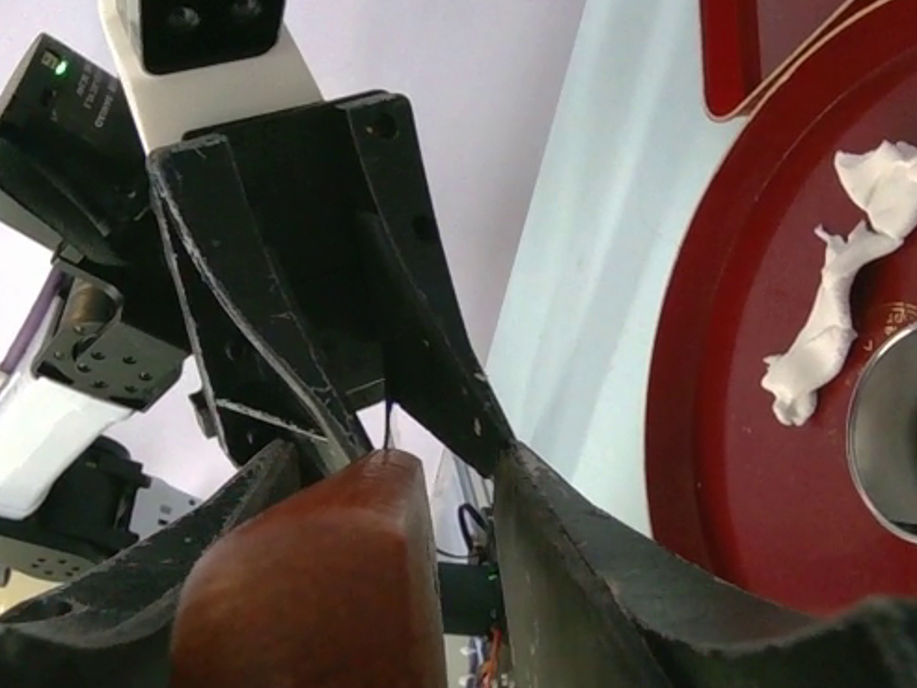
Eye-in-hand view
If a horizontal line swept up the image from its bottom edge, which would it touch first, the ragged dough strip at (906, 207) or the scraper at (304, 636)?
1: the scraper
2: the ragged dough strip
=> 1
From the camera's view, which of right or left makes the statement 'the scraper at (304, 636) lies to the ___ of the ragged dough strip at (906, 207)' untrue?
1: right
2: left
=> 1
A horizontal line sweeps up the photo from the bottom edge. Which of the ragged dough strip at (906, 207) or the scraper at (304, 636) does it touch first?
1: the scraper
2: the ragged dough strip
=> 1
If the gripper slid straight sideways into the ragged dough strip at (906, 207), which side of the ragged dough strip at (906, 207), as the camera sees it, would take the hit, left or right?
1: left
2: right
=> 1
